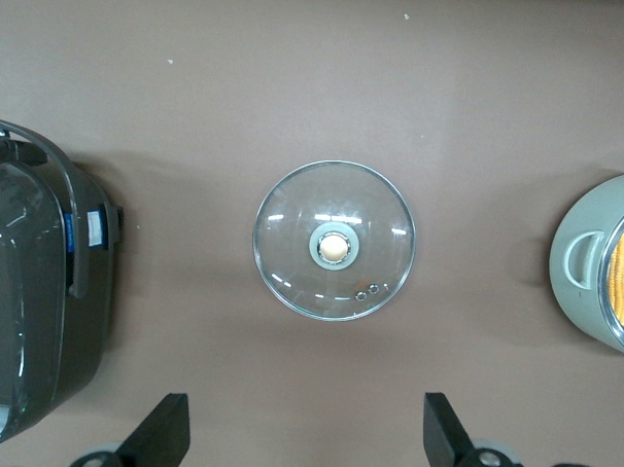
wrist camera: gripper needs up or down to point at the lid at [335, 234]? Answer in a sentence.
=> From the wrist cam's viewpoint, getting the tool on the lid at [335, 234] means going up.
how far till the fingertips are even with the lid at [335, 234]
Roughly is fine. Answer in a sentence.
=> In the pointing direction, the distance still to close between the jaws and the lid at [335, 234] is 42 centimeters.
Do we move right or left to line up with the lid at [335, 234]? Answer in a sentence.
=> From the hand's current position, the lid at [335, 234] is to the right.
